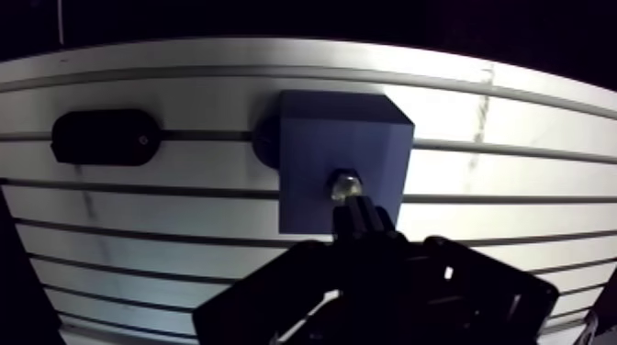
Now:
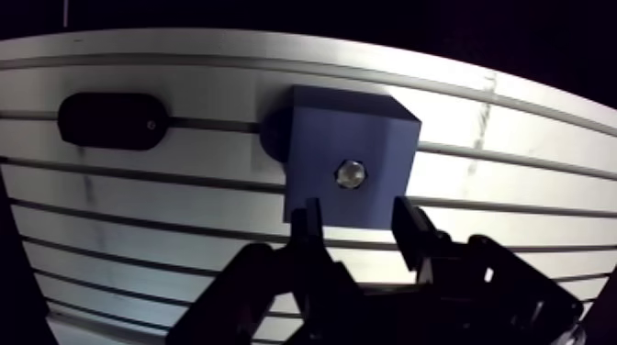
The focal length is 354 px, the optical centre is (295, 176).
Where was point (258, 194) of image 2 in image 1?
[256, 201]
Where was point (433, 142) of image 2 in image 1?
[431, 139]
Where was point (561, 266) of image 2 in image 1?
[570, 253]
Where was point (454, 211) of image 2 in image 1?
[459, 206]
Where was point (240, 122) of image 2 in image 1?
[233, 131]
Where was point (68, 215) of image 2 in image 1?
[72, 231]
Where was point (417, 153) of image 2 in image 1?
[413, 152]
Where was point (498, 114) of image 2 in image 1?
[497, 105]
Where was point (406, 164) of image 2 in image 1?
[401, 168]
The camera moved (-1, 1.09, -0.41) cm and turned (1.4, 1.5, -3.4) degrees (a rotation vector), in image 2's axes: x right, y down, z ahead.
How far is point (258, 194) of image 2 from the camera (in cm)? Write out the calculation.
In image 1: (256, 201)
Lens distortion: small
With the camera's turn undone = (256, 201) rotated by (-1.4, -1.5, 3.4) degrees = (245, 207)
Disparity in x = 245 - 258 = -13 px
Pixels from centre = 245 - 295 = -50 px
Depth = (focal length * move right - pixels from centre * move ahead) / disparity = (354 * (-1) - (-50) * (-0.41)) / (-13) = (-354 - 20.5) / (-13) = -374.5 / (-13) = 28.8 cm
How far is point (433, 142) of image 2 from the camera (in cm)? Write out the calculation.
In image 1: (431, 139)
Lens distortion: too large to triangulate
Estimated depth ≈ 27.3 cm
